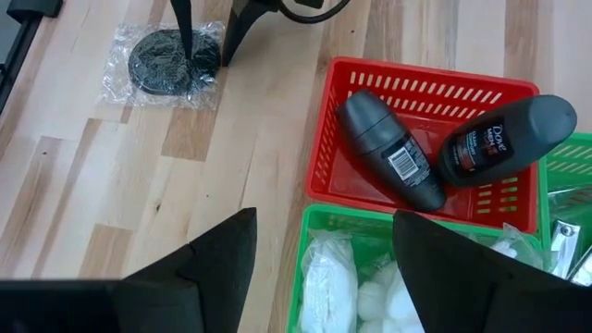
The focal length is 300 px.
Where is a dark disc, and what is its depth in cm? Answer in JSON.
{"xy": [167, 75], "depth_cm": 29.8}
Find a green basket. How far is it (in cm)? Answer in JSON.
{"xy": [366, 225], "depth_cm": 21.6}
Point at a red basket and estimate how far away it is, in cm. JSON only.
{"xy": [437, 97], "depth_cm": 24.6}
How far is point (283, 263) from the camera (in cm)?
25.4
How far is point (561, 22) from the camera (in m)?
0.285
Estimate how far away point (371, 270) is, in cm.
22.6
